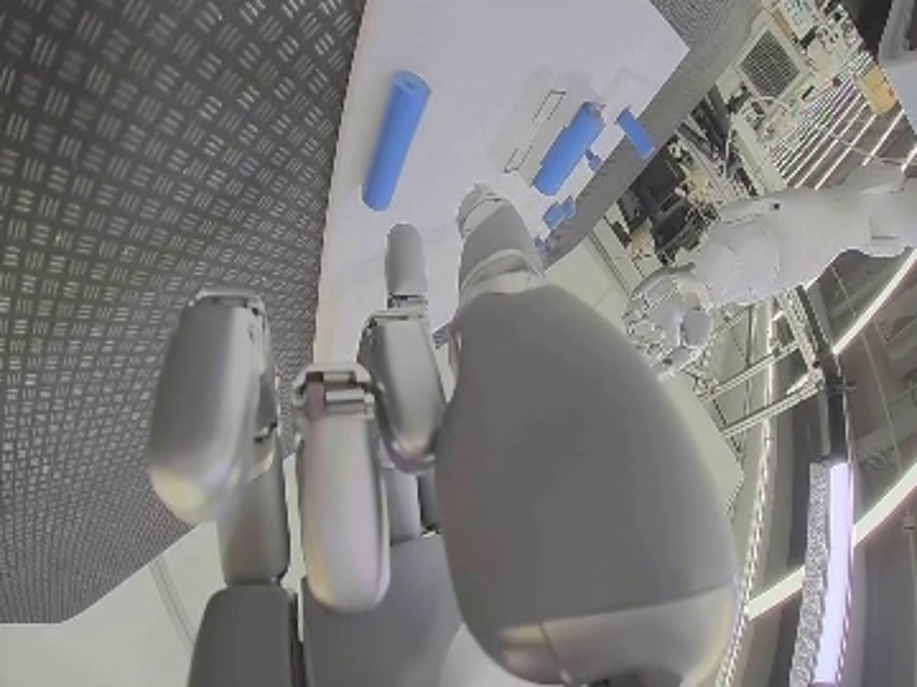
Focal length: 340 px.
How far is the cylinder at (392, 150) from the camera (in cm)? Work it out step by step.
Physical size: about 5.7 cm
Opposite edges: (376, 210), (414, 76)
Apparent size = sqrt((414 - 376)^2 + (210 - 76)^2) = 139 px
Distance from the camera = focal length * physical size / apparent size = 340 * 5.7 / 139 = 13.9 cm
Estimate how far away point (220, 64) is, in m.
0.08
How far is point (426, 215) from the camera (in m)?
0.23
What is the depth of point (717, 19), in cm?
28.2
